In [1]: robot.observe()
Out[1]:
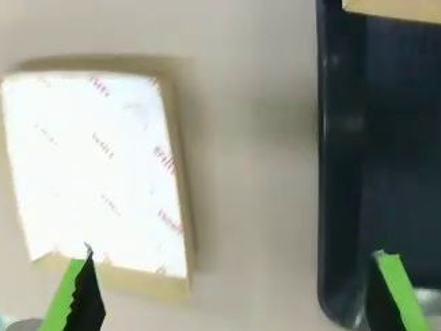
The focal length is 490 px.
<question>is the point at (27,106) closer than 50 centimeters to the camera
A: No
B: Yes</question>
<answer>B</answer>
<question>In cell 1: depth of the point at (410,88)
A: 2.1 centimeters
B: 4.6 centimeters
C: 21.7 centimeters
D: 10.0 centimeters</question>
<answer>C</answer>
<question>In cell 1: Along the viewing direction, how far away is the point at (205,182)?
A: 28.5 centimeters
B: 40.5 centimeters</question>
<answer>A</answer>
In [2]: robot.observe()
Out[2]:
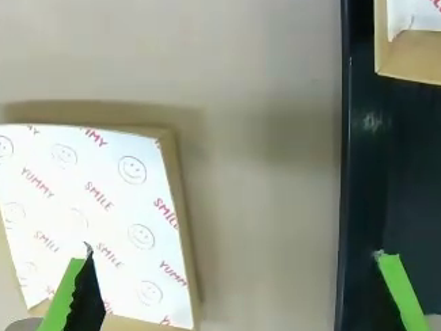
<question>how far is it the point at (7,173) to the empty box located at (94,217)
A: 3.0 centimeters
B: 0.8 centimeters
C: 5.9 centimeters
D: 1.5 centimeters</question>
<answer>C</answer>
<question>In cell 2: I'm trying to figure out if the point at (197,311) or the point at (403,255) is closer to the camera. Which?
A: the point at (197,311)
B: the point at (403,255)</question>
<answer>B</answer>
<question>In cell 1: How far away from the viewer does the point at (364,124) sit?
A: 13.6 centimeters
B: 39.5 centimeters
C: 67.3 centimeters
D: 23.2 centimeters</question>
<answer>D</answer>
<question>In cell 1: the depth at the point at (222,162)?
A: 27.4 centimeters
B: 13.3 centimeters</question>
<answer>A</answer>
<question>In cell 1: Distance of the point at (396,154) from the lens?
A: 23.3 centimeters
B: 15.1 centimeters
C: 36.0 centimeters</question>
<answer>A</answer>
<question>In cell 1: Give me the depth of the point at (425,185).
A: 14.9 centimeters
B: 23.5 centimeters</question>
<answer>B</answer>
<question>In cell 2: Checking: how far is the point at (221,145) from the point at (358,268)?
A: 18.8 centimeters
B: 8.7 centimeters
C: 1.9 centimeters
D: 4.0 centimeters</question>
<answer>B</answer>
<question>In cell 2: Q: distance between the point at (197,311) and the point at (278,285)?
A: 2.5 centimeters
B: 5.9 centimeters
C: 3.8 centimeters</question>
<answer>B</answer>
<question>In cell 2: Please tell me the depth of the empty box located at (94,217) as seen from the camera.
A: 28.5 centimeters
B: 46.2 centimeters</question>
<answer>A</answer>
